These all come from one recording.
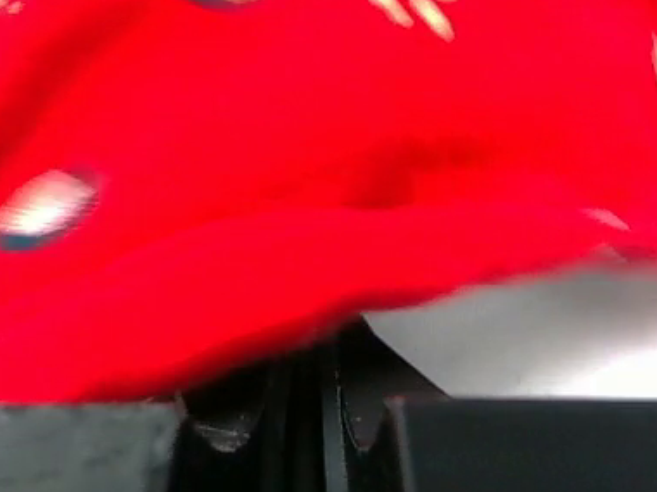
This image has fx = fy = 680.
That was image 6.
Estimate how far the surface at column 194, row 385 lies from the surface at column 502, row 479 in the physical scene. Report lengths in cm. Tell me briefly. About 6.2cm apart.
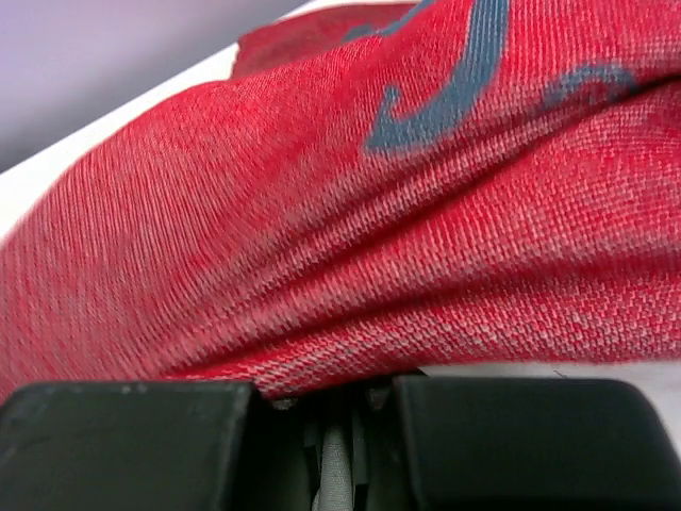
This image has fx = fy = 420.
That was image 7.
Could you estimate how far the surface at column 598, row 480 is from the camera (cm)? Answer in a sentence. The surface at column 598, row 480 sits about 2.8cm away.
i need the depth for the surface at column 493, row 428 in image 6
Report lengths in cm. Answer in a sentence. It's 3.4cm away.
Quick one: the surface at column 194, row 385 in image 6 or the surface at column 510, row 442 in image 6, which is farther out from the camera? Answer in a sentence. The surface at column 194, row 385 in image 6 is the more distant one.
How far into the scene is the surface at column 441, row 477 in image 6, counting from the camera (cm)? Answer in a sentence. It's roughly 3.6cm from the lens.
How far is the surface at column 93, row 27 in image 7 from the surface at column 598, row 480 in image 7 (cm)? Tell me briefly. About 61.5cm, straight-line.
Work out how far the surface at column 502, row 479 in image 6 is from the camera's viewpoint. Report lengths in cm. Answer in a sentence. The camera is 3.2cm from the surface at column 502, row 479 in image 6.
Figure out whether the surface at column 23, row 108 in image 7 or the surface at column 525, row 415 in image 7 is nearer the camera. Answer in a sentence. The surface at column 525, row 415 in image 7 is the nearer one.
